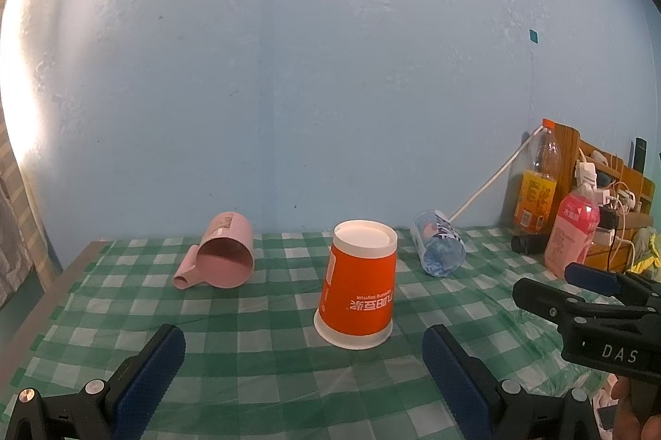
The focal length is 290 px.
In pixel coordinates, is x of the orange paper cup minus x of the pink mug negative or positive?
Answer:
positive
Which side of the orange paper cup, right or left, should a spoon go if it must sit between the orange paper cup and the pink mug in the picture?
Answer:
left
